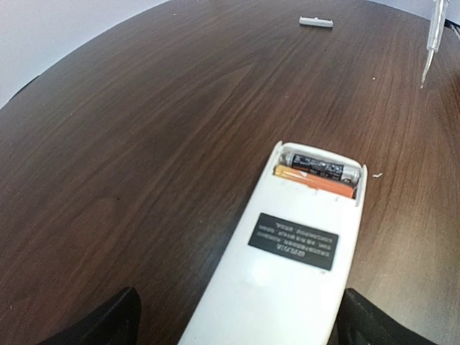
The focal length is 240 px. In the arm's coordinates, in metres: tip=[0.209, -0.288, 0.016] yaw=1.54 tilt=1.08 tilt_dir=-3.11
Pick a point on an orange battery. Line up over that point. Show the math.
Orange battery: pixel (313, 181)
Going straight down, the gripper lands at: (238, 304)
Gap right in the picture ≈ 0.038 m
Gap up in the picture ≈ 0.057 m
Picture right, in the arm's axes = (cos(yaw), sin(yaw)) = (cos(1.54), sin(1.54)) = (0.031, 1.000)
Picture up, in the arm's axes = (-sin(yaw), cos(yaw)) = (-1.000, 0.031)
Move = gap right * picture right + gap up * picture up = 0.038 * (0.031, 1.000) + 0.057 * (-1.000, 0.031) = (-0.056, 0.040) m
Target = tip + move = (0.209, -0.288) + (-0.056, 0.040) = (0.153, -0.248) m
Distance to move = sqrt((-0.056)^2 + 0.040^2) = 0.069 m
Already lined up (within 0.02 m)? 0.069 >= 0.02, so no
